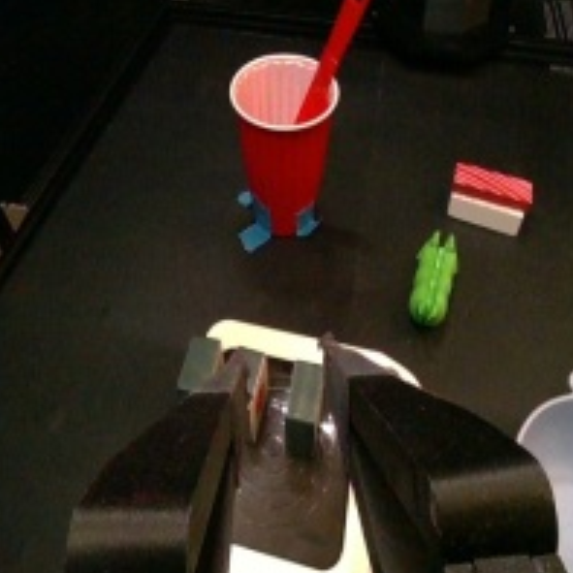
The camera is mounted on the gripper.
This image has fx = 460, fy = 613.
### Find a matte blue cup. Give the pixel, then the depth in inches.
can't see any matte blue cup

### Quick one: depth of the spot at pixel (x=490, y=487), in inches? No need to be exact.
3 inches

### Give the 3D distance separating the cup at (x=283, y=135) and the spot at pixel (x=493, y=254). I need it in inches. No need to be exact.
9 inches

